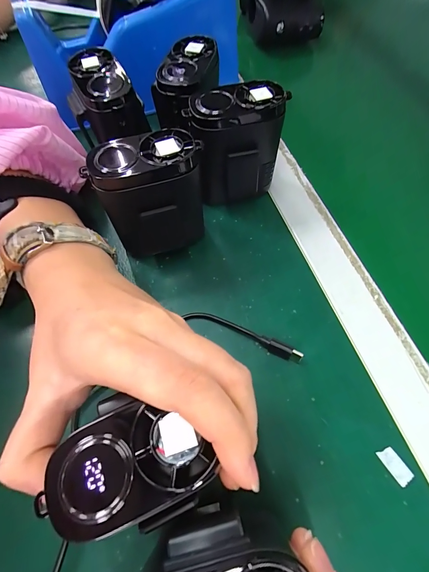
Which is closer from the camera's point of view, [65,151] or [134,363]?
[134,363]

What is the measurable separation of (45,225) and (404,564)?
0.884ft

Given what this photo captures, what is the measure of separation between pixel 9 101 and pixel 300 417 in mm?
275

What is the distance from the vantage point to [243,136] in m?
0.206

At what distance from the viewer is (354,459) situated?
0.576ft

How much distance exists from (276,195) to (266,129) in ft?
0.236

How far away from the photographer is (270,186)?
26.7 centimetres

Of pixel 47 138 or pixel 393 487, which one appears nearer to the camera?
pixel 393 487

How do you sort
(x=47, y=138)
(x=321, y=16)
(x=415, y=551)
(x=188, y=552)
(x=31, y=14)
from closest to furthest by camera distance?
1. (x=188, y=552)
2. (x=415, y=551)
3. (x=47, y=138)
4. (x=31, y=14)
5. (x=321, y=16)

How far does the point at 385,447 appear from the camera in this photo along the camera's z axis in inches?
7.01

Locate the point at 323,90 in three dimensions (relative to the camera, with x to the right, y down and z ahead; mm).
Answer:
(318, -570, 858)

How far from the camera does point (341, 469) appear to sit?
6.82 inches

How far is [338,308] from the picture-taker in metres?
0.216

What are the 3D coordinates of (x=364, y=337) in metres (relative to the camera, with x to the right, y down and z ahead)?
(0.105, 0.036, 0.207)

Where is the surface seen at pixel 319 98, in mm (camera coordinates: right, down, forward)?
(314, -557, 878)

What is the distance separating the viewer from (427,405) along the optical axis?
189 mm

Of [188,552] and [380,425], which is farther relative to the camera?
[380,425]

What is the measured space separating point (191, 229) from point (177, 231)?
1.5 centimetres

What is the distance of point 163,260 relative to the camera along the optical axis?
0.242 metres

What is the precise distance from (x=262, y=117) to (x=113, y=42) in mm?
200

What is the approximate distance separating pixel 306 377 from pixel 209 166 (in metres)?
0.167

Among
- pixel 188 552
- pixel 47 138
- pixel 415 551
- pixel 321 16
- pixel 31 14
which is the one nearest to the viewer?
pixel 188 552

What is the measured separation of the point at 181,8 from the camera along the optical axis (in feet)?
0.921
